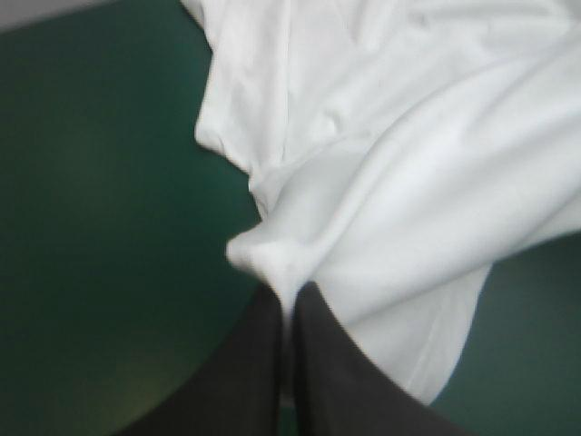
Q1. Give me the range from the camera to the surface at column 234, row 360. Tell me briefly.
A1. Roughly 8 centimeters from the viewpoint.

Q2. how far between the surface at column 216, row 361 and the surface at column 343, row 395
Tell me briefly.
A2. It comes to 2 centimeters.

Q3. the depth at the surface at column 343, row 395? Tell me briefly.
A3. The camera is 7 centimeters from the surface at column 343, row 395.

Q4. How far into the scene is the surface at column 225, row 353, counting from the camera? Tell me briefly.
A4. Its depth is about 8 centimeters.

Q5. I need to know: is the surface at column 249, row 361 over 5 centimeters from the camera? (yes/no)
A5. yes

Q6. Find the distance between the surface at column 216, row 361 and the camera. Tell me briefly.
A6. It's about 8 centimeters away.

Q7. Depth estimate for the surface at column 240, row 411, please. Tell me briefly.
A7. Depth: 6 centimeters.

